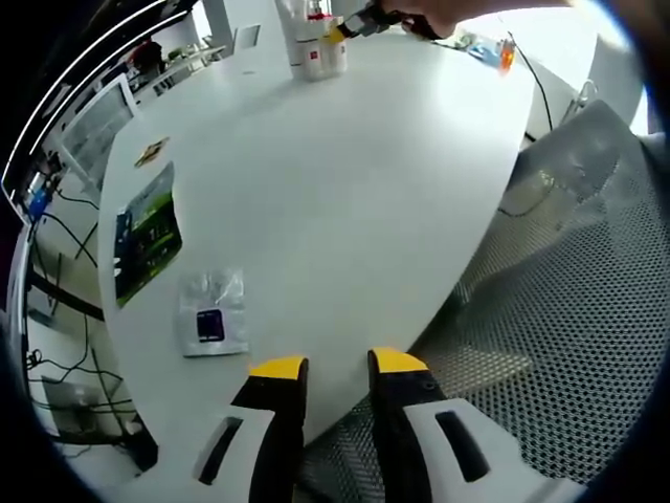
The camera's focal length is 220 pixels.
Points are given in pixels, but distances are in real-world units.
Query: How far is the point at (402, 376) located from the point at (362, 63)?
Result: 52.8 cm
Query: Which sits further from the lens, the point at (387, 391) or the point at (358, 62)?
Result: the point at (358, 62)
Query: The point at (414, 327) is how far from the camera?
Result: 12.6 cm
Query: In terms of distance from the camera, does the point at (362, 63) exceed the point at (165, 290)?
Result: yep
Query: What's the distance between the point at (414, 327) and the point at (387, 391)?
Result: 6.2 cm
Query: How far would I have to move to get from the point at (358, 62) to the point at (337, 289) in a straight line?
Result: 48.6 cm
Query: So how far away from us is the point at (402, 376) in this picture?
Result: 7.9 cm
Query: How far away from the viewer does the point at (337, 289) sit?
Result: 14.0 cm
